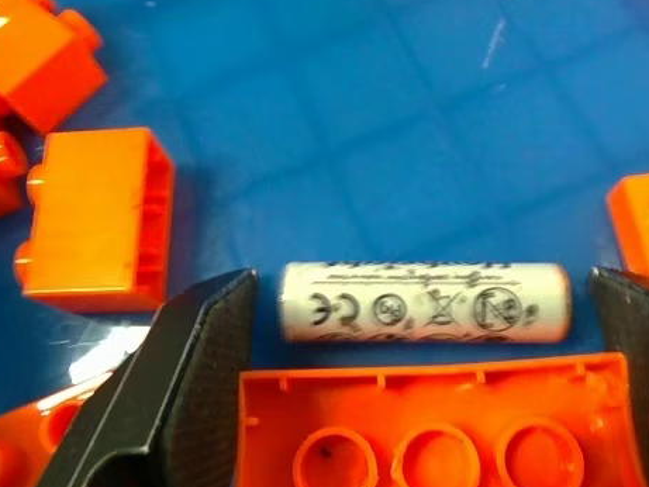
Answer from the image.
> Which is nearest the camera out of the long orange brick at [448, 467] and the surface at [517, 176]?
That's the long orange brick at [448, 467].
> At what distance from the camera does the surface at [427, 193] appear?
The camera is 0.118 m from the surface at [427, 193].
> Is it the case that the surface at [397, 460] is closer to the camera than the surface at [2, 19]? Yes or no?
Yes.
> For this image, determine the depth of the surface at [462, 299].
Its depth is about 0.098 m.
> distance from camera to the surface at [120, 83]?
It's 0.131 m away.
> The long orange brick at [448, 467] and the surface at [427, 193]: distance?
Roughly 0.056 m.
